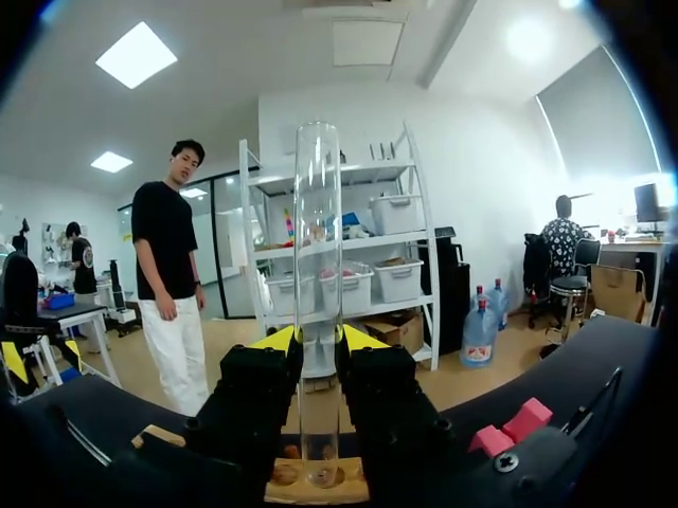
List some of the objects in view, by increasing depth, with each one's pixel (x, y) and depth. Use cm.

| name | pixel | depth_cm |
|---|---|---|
| blue water jug | [480, 329] | 114.0 |
| white plastic bin | [356, 288] | 120.9 |
| cardboard box | [405, 328] | 127.6 |
| white metal shelf | [376, 307] | 128.4 |
| white plastic bin | [397, 283] | 128.6 |
| white plastic bin | [282, 289] | 130.8 |
| white plastic bin | [391, 214] | 131.0 |
| white metal shelf | [374, 241] | 131.2 |
| blue water jug | [498, 300] | 146.4 |
| white metal shelf | [279, 183] | 149.4 |

